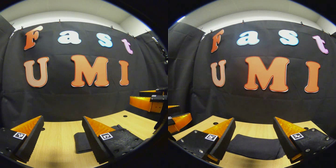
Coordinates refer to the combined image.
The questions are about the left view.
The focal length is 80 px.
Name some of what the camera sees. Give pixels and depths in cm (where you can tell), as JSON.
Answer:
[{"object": "jeans", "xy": [81, 143]}, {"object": "table", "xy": [58, 140], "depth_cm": 31.6}]

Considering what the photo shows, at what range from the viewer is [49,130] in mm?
398

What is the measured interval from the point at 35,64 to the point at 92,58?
48.3 centimetres

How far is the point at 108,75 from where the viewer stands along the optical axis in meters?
0.638

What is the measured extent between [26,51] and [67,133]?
0.845m

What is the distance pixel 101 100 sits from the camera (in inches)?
25.28

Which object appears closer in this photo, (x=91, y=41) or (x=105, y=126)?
(x=105, y=126)

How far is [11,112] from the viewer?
44.4cm

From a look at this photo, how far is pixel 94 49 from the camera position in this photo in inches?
23.18

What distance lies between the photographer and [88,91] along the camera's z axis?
23.76 inches

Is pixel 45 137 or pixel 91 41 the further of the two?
pixel 91 41

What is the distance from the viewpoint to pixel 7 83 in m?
0.429

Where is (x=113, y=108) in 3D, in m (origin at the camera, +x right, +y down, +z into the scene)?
(0.331, 0.280, 0.705)

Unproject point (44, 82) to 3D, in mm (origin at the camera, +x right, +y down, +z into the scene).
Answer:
(-305, -11, 524)

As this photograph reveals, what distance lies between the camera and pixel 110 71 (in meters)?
0.640

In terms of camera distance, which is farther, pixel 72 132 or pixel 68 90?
pixel 68 90

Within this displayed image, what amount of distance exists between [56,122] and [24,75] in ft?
1.825

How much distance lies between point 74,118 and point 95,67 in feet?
1.745
